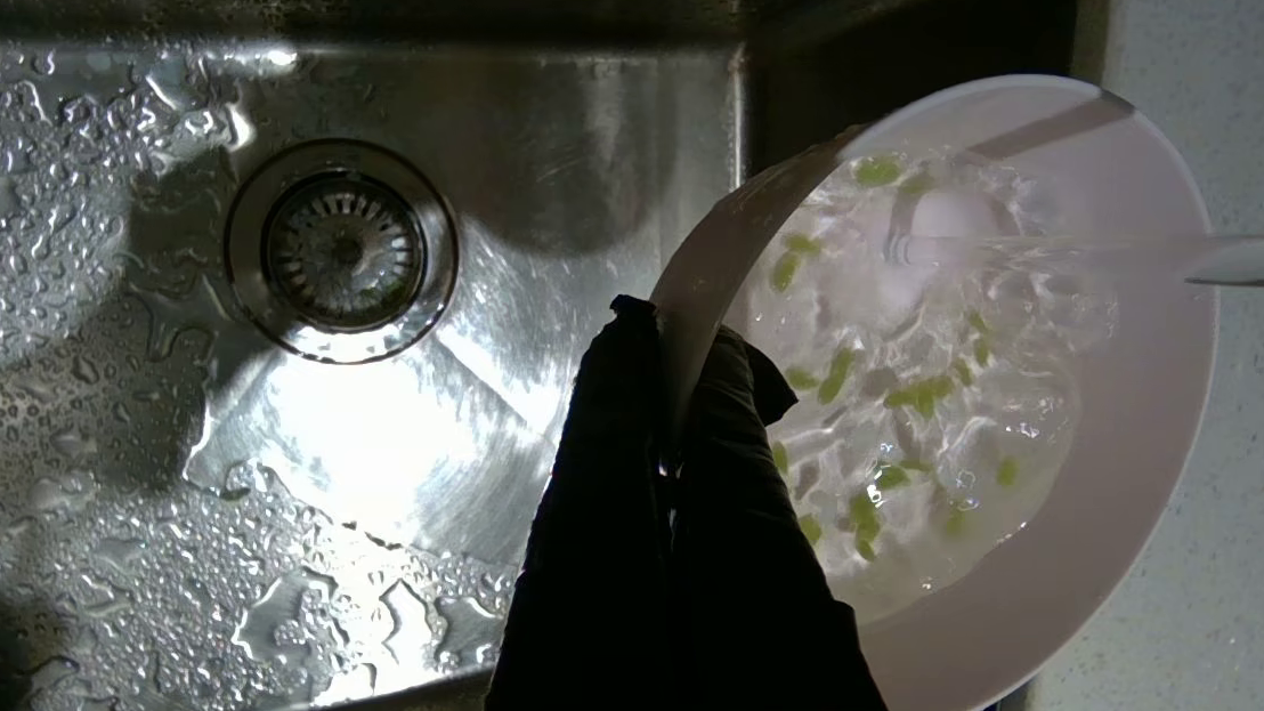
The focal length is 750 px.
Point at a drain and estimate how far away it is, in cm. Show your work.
Pixel: (340, 232)
Edge pixels: (226, 252), (455, 252)
Size in the image = 455 - 226 = 229 px
Actual size ≈ 11.5 cm
Depth = focal length * actual size / size in the image = 750 * 11.5 / 229 = 37.7 cm
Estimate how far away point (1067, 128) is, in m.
0.144
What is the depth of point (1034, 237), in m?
0.166
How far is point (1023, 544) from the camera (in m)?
0.185
